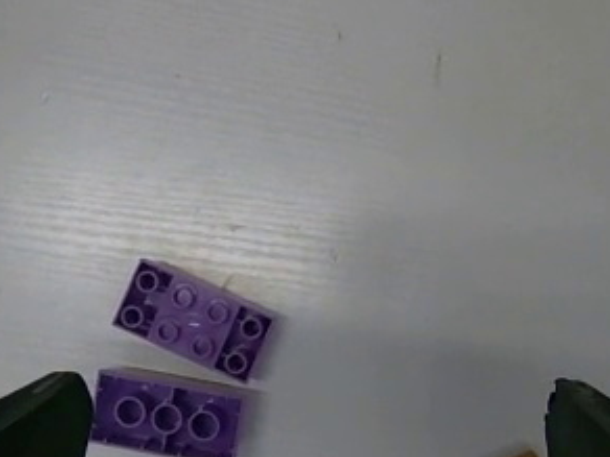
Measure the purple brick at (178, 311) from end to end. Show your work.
Actual size: about 6.3 cm
Edge pixels: (129, 289), (262, 349)
Size in pixels = sqrt((262 - 129)^2 + (349 - 289)^2) = 146 px
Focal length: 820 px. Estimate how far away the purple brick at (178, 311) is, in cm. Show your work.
Depth = focal length * actual size / size in pixels = 820 * 6.3 / 146 = 35.4 cm
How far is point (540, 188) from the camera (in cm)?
36.1
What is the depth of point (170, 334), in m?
0.348
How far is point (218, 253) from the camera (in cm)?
36.4
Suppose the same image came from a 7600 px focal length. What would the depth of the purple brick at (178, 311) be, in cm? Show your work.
Depth = focal length * actual size / size in pixels = 7600 * 6.3 / 146 = 327.9 cm
